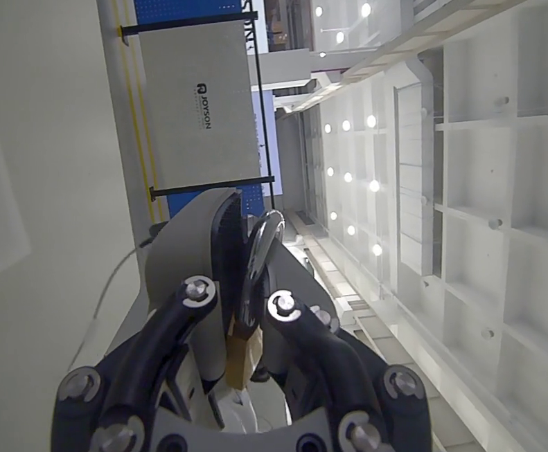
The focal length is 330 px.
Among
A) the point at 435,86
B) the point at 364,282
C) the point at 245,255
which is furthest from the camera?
the point at 364,282

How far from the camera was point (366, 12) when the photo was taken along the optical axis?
17.728 feet

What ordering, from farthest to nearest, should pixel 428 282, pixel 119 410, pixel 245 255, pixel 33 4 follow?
pixel 428 282, pixel 33 4, pixel 245 255, pixel 119 410

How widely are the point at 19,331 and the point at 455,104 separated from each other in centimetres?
550.1

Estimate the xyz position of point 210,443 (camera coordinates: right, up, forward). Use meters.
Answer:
(-0.012, -0.041, 0.061)

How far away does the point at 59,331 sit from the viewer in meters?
0.37

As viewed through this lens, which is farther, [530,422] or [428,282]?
[428,282]

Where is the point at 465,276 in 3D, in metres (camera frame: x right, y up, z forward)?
(2.953, -0.781, 5.244)

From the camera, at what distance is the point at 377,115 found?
621.2 cm

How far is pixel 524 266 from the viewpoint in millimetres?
4269

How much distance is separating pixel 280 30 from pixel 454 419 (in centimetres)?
774.1

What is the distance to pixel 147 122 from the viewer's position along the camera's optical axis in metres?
2.73

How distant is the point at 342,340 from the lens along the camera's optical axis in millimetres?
92

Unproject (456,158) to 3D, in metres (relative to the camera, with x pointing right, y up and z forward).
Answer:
(2.646, 0.973, 4.887)

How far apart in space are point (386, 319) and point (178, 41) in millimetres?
6135

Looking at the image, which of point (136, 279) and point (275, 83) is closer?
point (136, 279)

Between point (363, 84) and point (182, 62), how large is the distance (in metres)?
4.78

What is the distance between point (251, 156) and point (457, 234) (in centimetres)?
385.8

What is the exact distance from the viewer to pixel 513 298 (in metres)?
4.38

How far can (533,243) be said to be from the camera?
398.5 cm

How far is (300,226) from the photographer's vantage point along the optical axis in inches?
300.40

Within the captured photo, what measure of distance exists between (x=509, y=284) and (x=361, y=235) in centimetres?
332.6

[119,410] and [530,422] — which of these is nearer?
[119,410]
